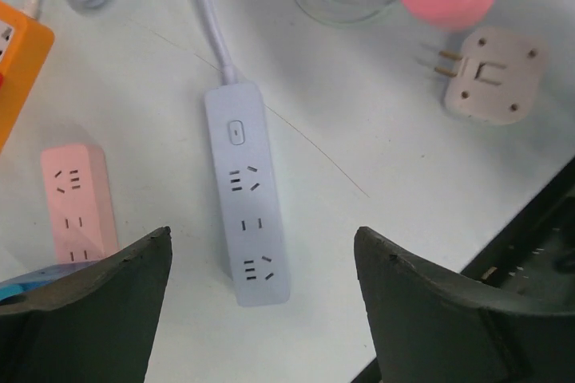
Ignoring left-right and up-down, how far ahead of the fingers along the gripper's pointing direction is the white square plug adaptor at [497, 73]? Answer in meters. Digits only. 0.147
